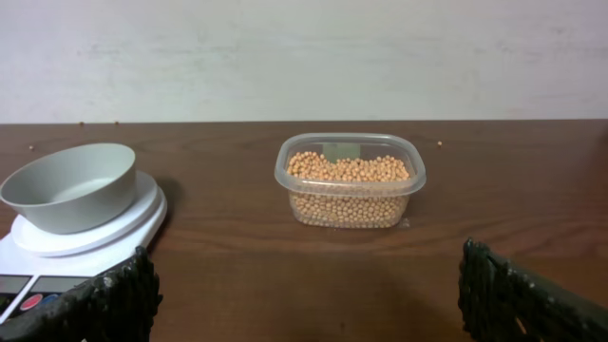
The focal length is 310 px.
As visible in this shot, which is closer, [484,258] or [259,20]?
[484,258]

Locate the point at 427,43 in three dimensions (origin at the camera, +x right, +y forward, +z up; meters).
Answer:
(0.225, 0.543, 0.224)

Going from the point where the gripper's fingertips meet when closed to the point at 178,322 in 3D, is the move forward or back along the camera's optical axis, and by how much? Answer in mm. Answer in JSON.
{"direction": "forward", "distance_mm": 169}

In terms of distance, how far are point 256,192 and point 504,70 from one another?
0.506 m

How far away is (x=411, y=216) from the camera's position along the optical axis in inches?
14.61

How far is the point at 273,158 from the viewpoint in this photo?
50.1 cm

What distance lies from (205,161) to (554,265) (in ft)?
1.509

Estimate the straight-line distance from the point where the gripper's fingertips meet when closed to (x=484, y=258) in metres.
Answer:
0.052

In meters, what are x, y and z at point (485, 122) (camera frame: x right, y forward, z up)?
(0.364, 0.603, 0.093)

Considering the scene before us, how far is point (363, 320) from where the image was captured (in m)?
0.260

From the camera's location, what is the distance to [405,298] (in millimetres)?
276

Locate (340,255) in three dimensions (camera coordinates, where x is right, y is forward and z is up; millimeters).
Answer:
(41, 322, -90)

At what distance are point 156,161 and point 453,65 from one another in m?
0.550

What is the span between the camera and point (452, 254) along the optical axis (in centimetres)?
31.8

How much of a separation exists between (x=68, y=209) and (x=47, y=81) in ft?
1.532

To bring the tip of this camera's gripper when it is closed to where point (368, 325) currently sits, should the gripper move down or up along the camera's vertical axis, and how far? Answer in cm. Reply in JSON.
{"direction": "down", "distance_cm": 9.5}

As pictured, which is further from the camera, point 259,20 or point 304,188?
point 259,20

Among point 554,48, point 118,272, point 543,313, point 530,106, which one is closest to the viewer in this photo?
point 543,313

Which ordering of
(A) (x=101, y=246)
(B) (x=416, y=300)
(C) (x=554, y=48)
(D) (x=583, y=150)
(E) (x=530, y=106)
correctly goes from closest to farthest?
(B) (x=416, y=300), (A) (x=101, y=246), (D) (x=583, y=150), (C) (x=554, y=48), (E) (x=530, y=106)

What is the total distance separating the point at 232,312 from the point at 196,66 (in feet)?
1.500

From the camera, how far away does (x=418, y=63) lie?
56.2 centimetres

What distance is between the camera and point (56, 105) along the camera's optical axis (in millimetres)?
615

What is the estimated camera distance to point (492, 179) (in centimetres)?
43.4

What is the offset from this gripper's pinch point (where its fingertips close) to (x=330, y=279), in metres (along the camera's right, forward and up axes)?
(0.028, 0.201, -0.071)

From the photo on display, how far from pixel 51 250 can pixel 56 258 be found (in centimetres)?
1.4

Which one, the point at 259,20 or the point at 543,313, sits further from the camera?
the point at 259,20

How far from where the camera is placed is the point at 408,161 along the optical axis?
1.175 feet
